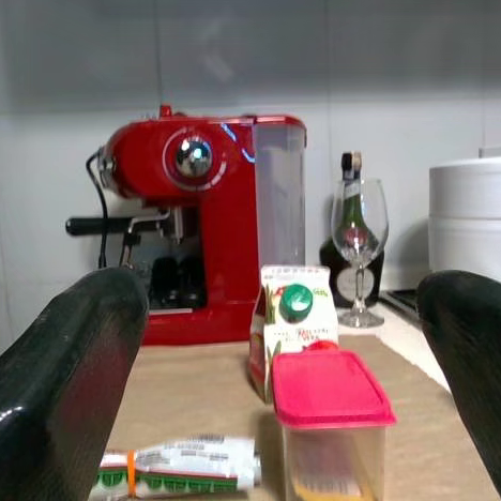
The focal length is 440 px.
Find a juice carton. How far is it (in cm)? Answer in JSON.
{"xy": [293, 325], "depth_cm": 37.5}
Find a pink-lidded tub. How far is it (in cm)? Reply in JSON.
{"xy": [331, 431], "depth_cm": 22.6}
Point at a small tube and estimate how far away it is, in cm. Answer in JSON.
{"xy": [179, 467], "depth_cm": 24.6}
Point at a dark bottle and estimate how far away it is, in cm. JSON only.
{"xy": [348, 217], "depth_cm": 63.3}
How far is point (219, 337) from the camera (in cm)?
52.0
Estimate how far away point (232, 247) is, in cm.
52.3
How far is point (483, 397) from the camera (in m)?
0.075
